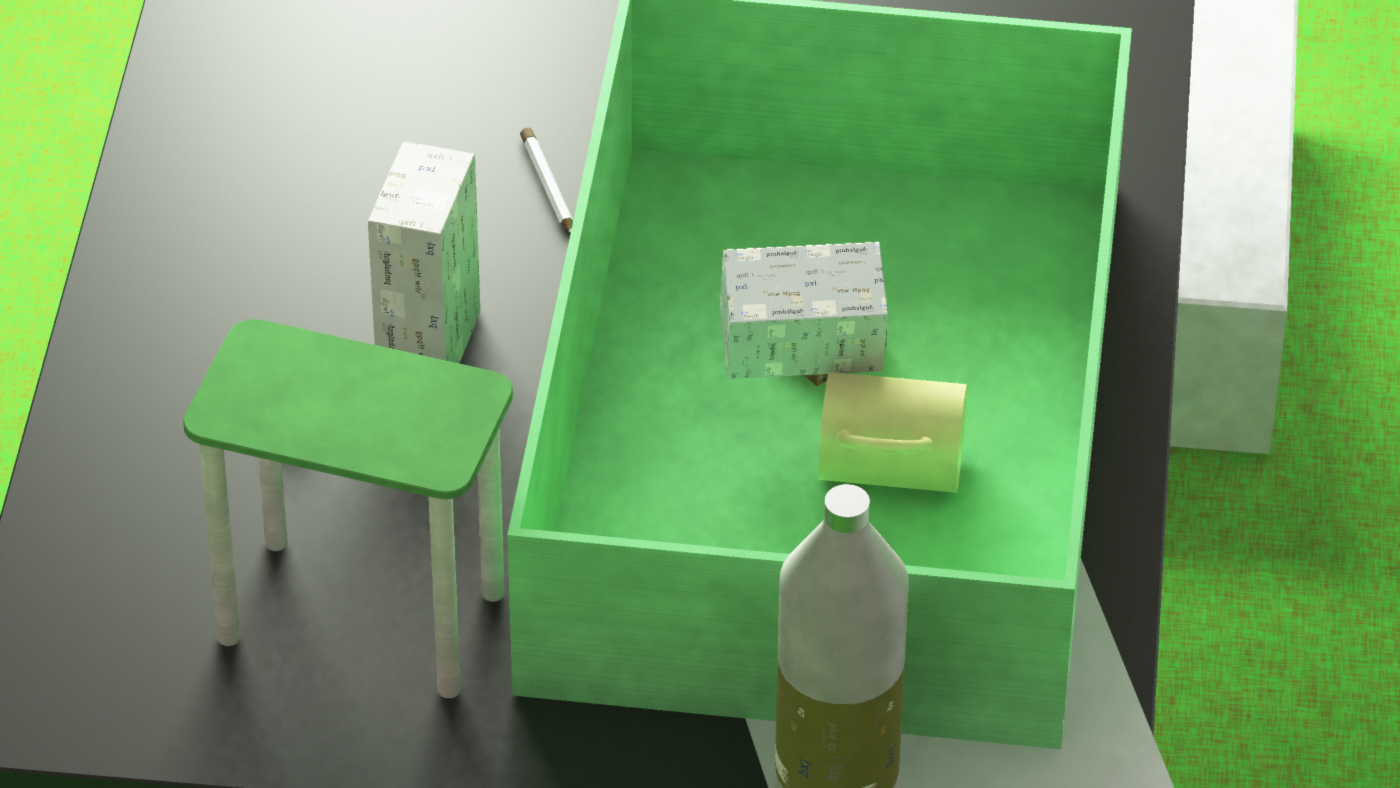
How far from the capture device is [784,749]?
357.6cm

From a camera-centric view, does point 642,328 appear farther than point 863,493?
Yes

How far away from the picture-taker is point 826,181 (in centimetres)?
410.6

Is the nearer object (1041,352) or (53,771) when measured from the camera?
(53,771)

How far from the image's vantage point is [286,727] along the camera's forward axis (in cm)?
369.7

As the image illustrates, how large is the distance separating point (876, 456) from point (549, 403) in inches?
10.37

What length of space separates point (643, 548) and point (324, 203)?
0.620 m

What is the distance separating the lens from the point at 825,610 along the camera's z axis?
3.452m

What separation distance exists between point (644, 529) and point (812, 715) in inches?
13.86

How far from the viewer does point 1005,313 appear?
3999 mm

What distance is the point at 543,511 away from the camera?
374.2 cm

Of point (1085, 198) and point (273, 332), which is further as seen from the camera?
point (1085, 198)

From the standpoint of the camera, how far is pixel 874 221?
4073mm

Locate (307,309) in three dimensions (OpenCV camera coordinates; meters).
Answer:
(-0.307, -0.066, 4.003)

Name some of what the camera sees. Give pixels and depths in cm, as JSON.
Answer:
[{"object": "pencil", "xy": [547, 178], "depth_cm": 409.6}]

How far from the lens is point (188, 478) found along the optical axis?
12.705 feet

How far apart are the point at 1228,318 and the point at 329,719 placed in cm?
160.0

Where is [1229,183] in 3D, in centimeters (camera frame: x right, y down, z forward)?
(53.5, -21.3, 516.7)
